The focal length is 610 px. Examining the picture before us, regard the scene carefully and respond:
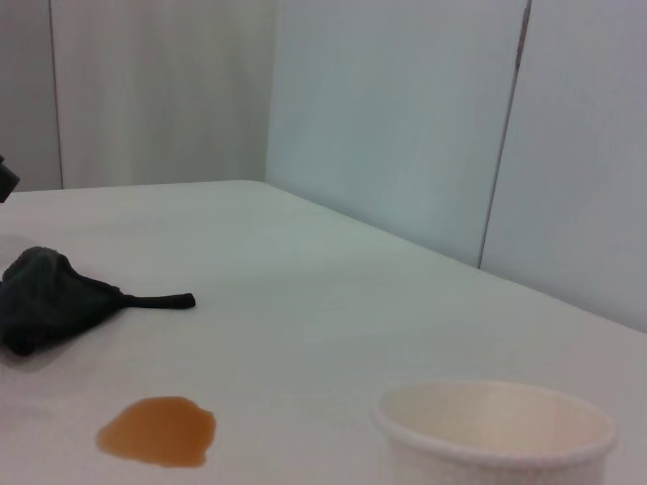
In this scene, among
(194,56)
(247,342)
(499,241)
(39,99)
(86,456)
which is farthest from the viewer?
(39,99)

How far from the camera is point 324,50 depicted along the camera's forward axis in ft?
2.415

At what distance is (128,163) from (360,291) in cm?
110.0

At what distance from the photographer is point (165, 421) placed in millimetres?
297

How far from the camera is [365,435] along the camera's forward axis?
30.2 centimetres

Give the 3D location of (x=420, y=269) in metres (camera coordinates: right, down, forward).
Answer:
(0.083, 0.022, 0.561)

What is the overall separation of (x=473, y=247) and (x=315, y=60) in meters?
0.321

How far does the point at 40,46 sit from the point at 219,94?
0.751 meters

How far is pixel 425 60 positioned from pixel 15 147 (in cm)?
138.2

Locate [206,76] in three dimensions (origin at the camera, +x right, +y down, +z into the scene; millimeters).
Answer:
(-231, -316, 1151)

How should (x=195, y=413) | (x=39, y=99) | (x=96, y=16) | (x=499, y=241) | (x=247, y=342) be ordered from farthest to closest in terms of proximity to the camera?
1. (x=39, y=99)
2. (x=96, y=16)
3. (x=499, y=241)
4. (x=247, y=342)
5. (x=195, y=413)

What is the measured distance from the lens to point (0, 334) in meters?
0.320

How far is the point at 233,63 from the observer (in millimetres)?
1085

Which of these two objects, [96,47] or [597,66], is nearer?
[597,66]

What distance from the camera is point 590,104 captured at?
18.90 inches

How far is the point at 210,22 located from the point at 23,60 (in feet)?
2.407

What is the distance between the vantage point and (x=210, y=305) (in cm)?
43.3

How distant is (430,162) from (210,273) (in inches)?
10.11

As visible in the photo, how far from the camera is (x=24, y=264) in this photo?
40.3 centimetres

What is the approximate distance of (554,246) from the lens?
51.9 centimetres

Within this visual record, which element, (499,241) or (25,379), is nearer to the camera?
(25,379)

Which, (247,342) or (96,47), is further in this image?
(96,47)

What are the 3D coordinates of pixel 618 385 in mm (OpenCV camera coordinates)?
(178, 87, 381)
